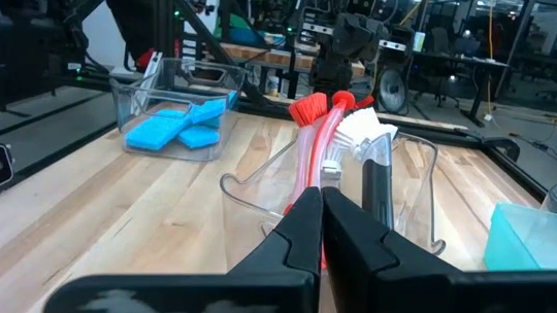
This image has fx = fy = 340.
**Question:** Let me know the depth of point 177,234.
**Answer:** The depth is 0.357 metres.

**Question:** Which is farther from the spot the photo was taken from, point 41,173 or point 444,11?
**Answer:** It would be point 444,11.

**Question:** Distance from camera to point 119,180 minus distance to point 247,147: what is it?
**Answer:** Approximately -0.148 metres.

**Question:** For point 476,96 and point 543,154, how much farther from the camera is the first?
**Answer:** 0.702 metres behind.

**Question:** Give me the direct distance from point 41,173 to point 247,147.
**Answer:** Best guess: 0.290 metres.

